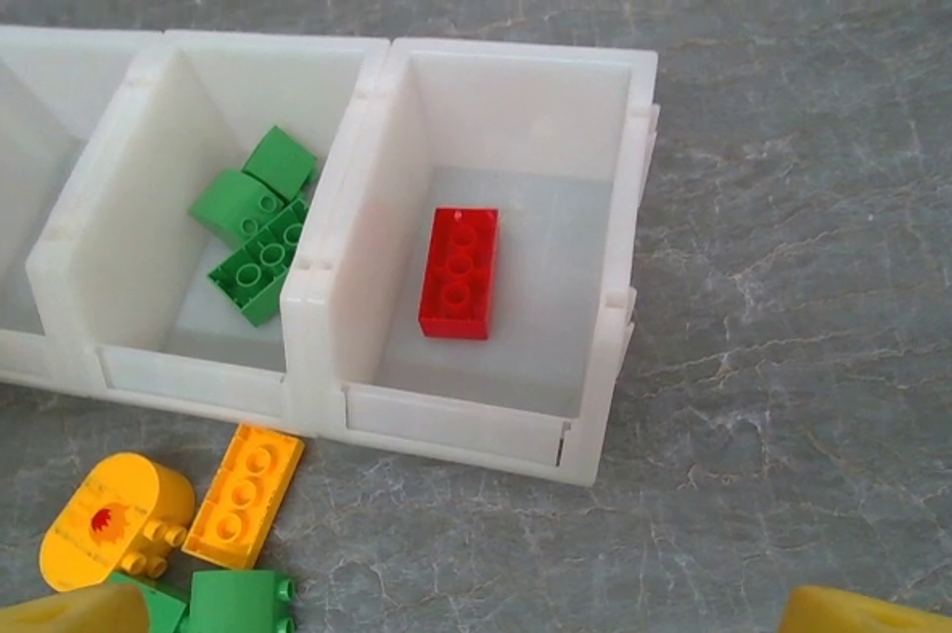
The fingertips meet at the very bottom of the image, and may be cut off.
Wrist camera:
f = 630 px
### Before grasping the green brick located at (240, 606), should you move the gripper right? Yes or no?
no

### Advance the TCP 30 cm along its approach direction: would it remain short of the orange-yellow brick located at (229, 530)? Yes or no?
no

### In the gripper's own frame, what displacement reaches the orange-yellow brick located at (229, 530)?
left: 11 cm, down: 11 cm and forward: 16 cm

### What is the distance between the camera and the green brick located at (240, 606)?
25 cm

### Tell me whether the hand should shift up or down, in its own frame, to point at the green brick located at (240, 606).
down

